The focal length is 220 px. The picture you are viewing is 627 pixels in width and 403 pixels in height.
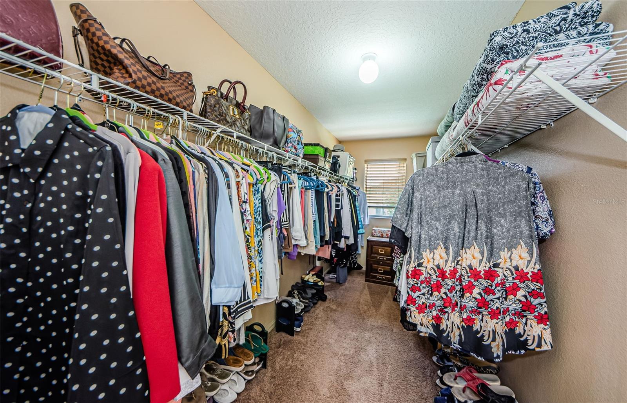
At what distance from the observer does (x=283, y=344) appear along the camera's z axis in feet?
6.40

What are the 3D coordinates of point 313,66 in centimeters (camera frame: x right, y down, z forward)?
(0, -123, 202)

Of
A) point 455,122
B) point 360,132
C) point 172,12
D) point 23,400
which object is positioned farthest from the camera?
point 360,132

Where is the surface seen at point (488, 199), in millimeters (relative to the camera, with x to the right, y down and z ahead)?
(846, -11, 1073)

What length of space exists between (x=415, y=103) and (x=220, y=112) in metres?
2.33

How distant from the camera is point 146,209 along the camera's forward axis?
61 centimetres

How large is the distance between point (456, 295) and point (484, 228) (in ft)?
1.15

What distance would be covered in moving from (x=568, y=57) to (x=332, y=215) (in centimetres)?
180

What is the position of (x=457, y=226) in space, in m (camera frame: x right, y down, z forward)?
(0.71, 0.12, 1.10)

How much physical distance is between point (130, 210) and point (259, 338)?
1.56m

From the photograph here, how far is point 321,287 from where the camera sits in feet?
9.34

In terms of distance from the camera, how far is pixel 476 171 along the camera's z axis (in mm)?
1123

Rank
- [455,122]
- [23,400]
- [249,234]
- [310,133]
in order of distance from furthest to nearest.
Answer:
[310,133], [455,122], [249,234], [23,400]

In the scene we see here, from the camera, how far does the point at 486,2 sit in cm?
133

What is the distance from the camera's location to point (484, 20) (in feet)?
4.80

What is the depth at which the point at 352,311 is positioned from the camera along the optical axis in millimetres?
2582

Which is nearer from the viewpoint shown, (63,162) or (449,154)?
(63,162)

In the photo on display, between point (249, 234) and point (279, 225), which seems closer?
point (249, 234)

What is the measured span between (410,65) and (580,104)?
1.58m

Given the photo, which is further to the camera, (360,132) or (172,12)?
(360,132)

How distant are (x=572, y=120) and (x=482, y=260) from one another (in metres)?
0.67

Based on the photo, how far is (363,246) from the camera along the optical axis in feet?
13.9

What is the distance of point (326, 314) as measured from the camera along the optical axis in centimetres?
249
